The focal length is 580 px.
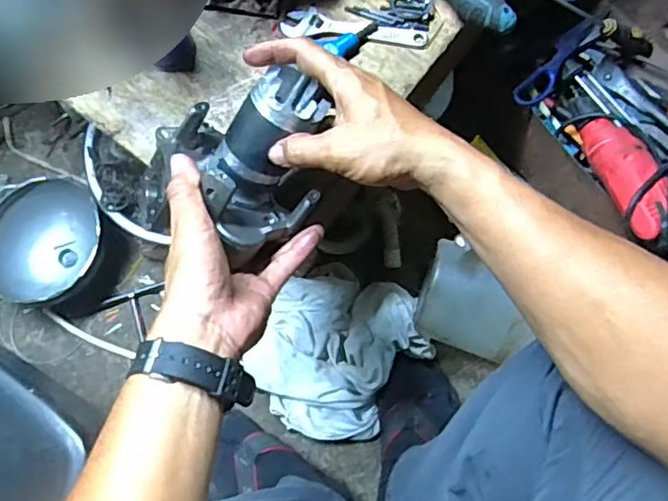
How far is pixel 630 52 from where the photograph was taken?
75.5 cm

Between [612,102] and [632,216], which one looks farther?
[612,102]

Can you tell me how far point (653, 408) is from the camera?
335mm

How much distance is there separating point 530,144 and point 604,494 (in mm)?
500

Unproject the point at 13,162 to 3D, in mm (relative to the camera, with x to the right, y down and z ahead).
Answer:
(-499, -138, 891)

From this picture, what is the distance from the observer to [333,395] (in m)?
0.757

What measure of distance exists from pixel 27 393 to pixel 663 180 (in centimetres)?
73.6

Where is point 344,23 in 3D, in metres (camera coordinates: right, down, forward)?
(0.010, -0.233, 0.570)

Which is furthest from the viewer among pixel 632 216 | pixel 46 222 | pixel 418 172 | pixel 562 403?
pixel 46 222

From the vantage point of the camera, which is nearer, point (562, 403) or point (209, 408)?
point (209, 408)

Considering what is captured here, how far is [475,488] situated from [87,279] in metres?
0.538

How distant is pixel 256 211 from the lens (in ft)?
1.567

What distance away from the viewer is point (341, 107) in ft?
1.315

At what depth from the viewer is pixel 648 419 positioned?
33.9 cm

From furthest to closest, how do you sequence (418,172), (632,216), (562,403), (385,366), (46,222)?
(46,222)
(385,366)
(632,216)
(562,403)
(418,172)

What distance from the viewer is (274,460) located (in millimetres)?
734

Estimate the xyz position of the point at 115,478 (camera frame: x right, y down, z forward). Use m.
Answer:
(-0.118, 0.122, 0.331)

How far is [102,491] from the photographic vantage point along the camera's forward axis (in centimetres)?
32.8

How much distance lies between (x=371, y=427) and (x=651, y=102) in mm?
569

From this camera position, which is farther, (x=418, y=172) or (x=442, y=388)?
(x=442, y=388)

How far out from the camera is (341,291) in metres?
0.816

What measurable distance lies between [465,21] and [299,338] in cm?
44.1

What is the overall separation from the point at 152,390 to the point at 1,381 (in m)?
0.344
